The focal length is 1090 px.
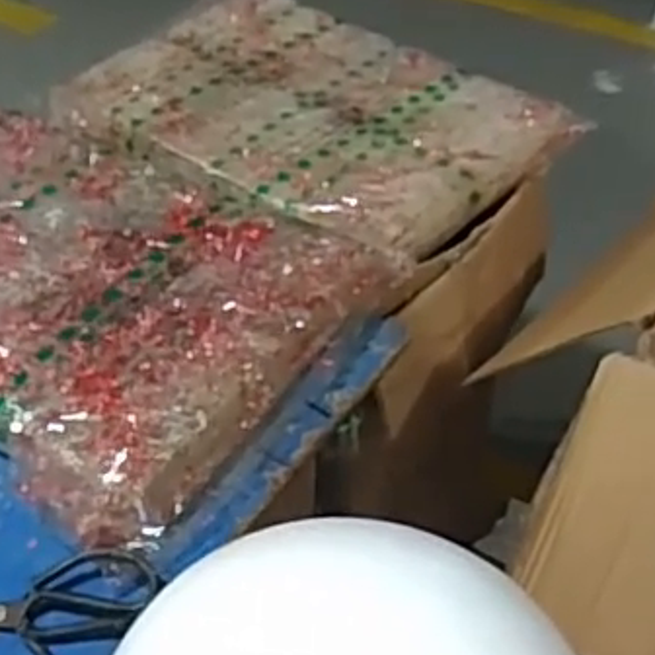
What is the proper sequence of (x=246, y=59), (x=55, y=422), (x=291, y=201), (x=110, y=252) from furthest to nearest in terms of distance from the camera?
(x=246, y=59)
(x=291, y=201)
(x=110, y=252)
(x=55, y=422)

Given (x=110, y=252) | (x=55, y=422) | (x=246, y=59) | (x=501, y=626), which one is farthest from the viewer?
(x=246, y=59)

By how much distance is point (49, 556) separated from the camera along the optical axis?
0.824m

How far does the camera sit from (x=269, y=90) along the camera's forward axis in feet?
4.387

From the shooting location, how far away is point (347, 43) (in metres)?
1.418

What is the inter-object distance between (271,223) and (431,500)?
1.726 feet

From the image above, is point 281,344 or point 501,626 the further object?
point 281,344

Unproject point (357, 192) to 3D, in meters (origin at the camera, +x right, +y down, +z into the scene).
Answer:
(0.030, -0.141, 1.162)

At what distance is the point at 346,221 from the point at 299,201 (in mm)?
67

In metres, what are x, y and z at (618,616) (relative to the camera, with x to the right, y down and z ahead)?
(0.246, 0.246, 0.929)

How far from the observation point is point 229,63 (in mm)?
1391

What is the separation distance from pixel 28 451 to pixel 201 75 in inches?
26.73

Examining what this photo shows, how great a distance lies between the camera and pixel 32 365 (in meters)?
0.890

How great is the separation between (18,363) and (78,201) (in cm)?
23.9

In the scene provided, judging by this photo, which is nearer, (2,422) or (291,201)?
(2,422)

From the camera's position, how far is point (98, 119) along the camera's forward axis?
130.4cm

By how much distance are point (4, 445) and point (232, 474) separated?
0.184 m

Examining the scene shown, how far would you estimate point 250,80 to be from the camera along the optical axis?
1.361 metres

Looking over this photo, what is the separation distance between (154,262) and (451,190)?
0.350 metres

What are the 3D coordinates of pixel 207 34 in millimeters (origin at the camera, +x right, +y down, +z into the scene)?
(-159, -382, 1447)

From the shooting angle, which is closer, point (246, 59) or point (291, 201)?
point (291, 201)

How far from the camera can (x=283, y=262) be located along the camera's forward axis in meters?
0.994

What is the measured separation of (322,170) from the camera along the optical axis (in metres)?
1.188
